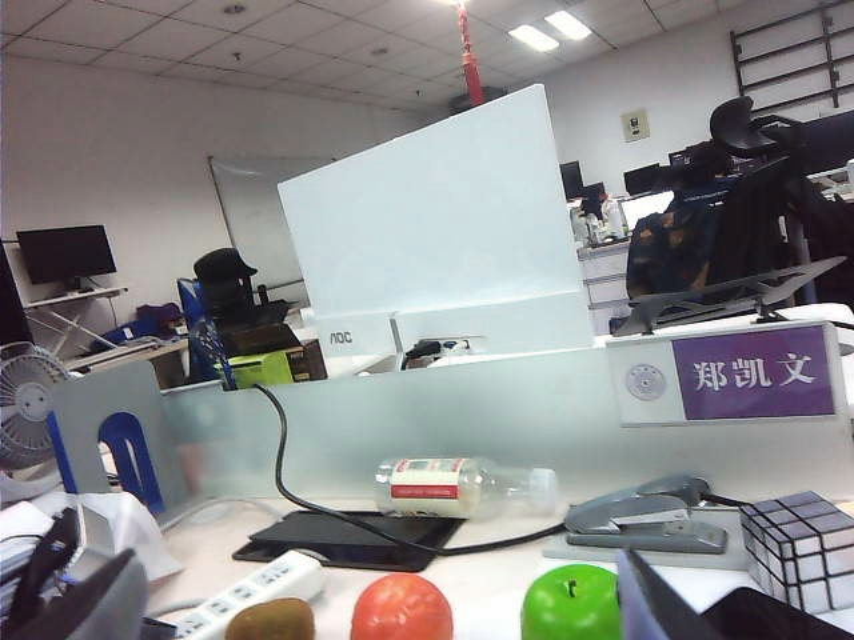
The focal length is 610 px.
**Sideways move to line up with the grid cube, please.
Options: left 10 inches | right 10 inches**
right 10 inches

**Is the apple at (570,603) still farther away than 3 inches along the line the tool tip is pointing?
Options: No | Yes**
Yes

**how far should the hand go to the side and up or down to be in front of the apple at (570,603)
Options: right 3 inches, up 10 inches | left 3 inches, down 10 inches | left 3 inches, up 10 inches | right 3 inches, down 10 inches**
right 3 inches, down 10 inches

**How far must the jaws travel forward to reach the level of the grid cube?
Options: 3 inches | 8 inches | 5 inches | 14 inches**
8 inches

